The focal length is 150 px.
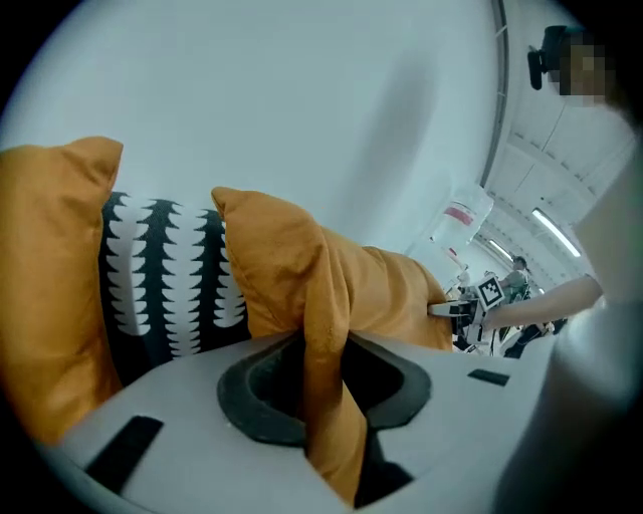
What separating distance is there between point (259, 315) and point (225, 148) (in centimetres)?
21.2

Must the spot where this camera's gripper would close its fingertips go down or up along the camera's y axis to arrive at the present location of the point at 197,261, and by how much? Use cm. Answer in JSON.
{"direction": "up", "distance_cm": 4.9}

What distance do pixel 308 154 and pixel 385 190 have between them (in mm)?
278

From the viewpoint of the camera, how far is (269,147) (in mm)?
186

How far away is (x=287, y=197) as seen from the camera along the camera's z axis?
256 millimetres

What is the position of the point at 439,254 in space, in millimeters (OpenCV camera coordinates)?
(696, -23, 768)

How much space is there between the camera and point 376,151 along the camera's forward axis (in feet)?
0.966

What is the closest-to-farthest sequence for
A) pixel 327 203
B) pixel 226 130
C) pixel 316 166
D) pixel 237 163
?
pixel 226 130
pixel 237 163
pixel 316 166
pixel 327 203

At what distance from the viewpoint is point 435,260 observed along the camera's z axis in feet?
2.541

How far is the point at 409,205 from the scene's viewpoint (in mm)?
559

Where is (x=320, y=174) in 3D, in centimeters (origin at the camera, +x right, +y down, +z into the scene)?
(-0.2, -15.9, 26.3)

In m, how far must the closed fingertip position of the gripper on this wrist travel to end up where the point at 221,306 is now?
0.174

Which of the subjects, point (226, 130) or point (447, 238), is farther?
point (447, 238)

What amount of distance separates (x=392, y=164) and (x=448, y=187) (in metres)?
0.728

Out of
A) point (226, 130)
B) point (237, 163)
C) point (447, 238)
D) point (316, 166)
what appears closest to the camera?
point (226, 130)

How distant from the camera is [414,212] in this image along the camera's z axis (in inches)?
24.71

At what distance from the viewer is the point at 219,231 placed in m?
0.187

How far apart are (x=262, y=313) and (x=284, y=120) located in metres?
0.251

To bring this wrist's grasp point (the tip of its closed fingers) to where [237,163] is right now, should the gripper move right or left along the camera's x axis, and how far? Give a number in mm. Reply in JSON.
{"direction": "left", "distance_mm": 127}

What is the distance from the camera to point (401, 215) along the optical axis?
567 millimetres

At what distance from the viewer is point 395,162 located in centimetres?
35.3

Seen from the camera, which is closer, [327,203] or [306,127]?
[306,127]

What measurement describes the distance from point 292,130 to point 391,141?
0.257m

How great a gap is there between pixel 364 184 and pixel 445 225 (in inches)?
31.20

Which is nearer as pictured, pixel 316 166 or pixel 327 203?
pixel 316 166

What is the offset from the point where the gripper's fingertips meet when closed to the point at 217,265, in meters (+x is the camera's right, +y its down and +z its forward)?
(-0.152, -0.043, 0.074)

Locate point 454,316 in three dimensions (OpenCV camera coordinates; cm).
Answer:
(30.6, 13.5, 27.1)
